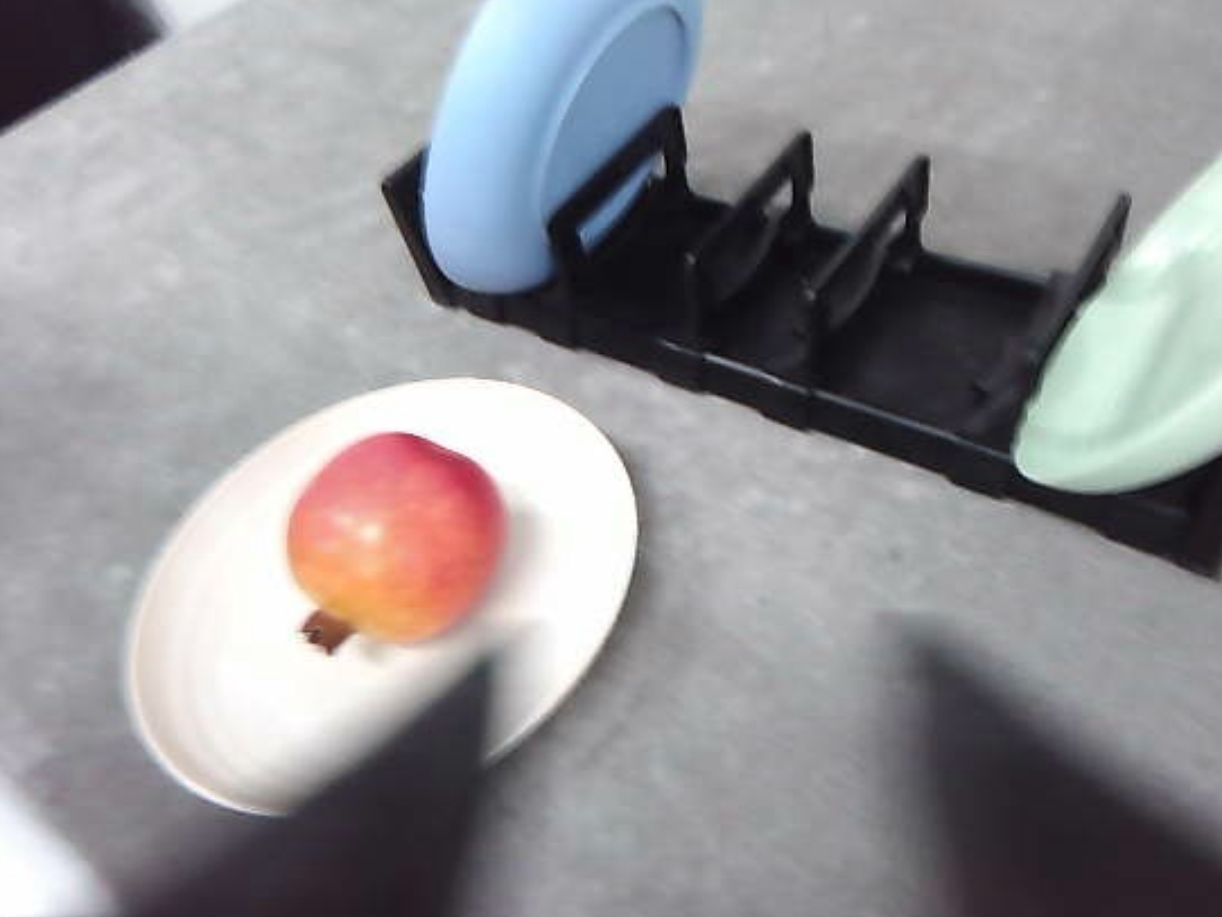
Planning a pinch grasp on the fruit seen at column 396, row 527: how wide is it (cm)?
Around 7.8 centimetres, I'd say.
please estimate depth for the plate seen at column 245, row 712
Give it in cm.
38.8 centimetres.
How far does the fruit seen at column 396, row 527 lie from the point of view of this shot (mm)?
Close to 367 millimetres.
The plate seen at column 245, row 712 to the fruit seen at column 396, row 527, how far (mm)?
Close to 99 millimetres.
